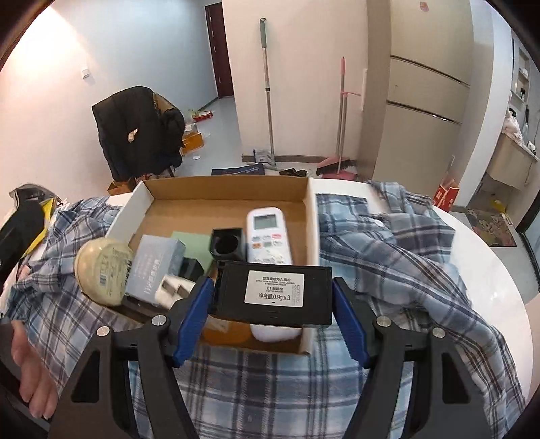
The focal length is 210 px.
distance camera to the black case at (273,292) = 0.108 m.
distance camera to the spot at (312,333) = 0.129 m.
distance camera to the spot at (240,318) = 0.101 m.
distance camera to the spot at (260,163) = 1.668 m.
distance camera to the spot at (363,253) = 0.188 m.
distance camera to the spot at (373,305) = 0.175 m.
